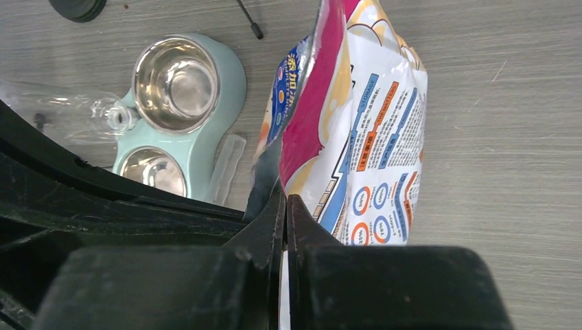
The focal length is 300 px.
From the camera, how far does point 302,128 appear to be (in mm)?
139

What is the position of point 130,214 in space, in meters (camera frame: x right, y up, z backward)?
(-0.057, -0.017, -0.104)

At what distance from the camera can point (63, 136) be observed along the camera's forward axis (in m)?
0.520

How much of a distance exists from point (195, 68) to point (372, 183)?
0.321m

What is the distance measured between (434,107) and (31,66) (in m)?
0.668

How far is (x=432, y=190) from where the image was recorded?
396mm

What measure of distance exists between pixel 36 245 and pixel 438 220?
1.366 ft

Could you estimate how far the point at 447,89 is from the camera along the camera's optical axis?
378 mm

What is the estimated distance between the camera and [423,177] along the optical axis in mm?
397

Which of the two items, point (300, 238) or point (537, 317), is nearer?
point (300, 238)

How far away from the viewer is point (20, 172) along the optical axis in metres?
0.085

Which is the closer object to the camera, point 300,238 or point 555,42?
point 300,238

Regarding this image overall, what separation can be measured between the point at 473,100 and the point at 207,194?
0.386 m

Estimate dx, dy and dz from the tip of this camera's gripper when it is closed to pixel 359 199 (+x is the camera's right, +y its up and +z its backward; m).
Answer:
(0.056, -0.010, -0.088)

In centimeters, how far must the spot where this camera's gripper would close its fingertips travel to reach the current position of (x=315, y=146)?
3.1

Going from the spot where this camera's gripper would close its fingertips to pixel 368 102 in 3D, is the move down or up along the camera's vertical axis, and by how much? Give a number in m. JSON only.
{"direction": "up", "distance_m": 0.058}

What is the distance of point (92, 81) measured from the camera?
494mm

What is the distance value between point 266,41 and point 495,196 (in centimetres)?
37.1

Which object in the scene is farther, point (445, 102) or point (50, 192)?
point (445, 102)

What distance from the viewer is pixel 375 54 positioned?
0.179 meters

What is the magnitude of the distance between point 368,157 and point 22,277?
19.9 centimetres

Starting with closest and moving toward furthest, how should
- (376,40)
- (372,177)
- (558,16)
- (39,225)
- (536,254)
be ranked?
1. (39,225)
2. (376,40)
3. (372,177)
4. (558,16)
5. (536,254)

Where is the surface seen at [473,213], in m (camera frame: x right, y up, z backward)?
(0.239, -0.062, -0.388)

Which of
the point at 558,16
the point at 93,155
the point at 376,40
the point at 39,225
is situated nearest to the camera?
the point at 39,225

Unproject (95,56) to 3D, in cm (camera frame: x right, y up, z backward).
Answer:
(-32.9, 18.3, -48.8)

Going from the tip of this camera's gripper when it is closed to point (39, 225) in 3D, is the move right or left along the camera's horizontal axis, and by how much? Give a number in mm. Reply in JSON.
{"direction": "left", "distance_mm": 67}

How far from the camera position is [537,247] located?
0.376 m
